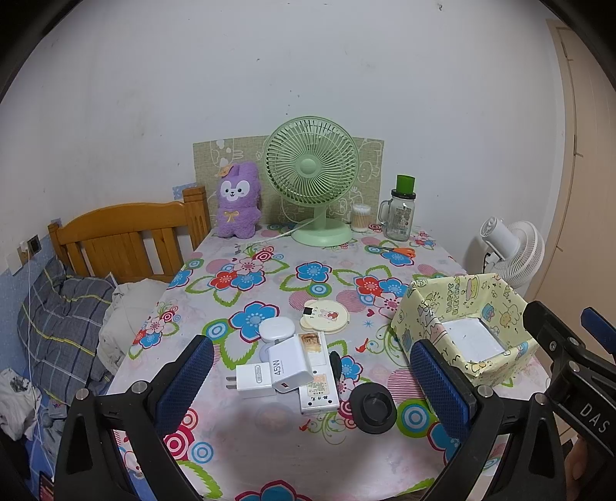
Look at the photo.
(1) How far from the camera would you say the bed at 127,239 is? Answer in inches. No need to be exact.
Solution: 28 in.
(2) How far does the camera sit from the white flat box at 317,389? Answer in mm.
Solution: 250 mm.
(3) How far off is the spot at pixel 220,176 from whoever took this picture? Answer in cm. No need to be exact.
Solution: 64 cm.
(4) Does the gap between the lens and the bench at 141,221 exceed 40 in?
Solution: No.
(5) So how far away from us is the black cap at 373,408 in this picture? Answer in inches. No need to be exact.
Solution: 9 in.
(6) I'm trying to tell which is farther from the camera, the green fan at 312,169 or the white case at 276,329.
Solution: The green fan.
